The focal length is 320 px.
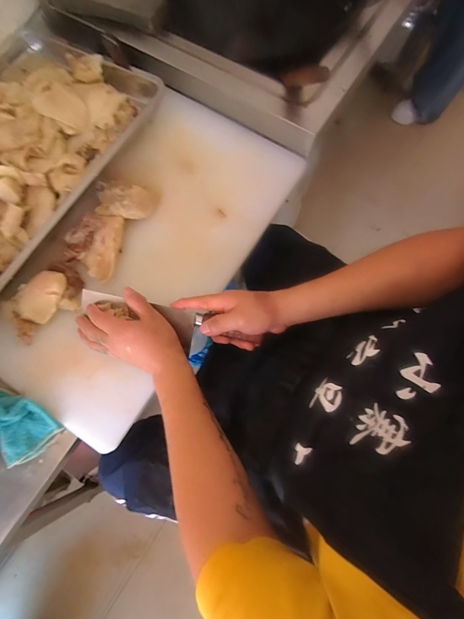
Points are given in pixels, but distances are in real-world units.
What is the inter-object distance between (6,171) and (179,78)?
0.35 metres

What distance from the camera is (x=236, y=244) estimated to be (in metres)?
0.56

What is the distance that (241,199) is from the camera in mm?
559

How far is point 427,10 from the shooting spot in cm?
135.7

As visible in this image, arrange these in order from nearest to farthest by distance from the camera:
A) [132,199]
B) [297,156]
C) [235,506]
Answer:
[235,506] < [132,199] < [297,156]

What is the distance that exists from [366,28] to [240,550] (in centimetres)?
87.3

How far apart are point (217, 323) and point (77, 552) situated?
3.894ft

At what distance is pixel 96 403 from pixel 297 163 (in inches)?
21.04

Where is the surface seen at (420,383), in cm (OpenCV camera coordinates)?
(15.7, 6.2, 26.3)

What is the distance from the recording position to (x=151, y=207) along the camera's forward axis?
1.820 feet

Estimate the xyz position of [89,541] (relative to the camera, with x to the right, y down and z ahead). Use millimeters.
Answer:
(-504, 821, 1121)

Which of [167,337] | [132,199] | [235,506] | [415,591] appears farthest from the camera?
[132,199]

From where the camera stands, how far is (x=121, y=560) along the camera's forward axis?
1.12 metres

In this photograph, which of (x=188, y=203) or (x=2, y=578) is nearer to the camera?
(x=188, y=203)

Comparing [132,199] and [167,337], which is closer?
[167,337]

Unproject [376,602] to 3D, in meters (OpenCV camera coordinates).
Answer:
(0.087, 0.178, 0.192)

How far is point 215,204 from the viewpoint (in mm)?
558

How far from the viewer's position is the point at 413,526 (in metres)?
0.19

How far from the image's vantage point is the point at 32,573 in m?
1.07

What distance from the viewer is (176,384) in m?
0.41

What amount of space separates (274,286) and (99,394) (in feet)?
1.59

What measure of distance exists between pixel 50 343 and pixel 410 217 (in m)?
1.88

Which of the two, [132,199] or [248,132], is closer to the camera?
[132,199]
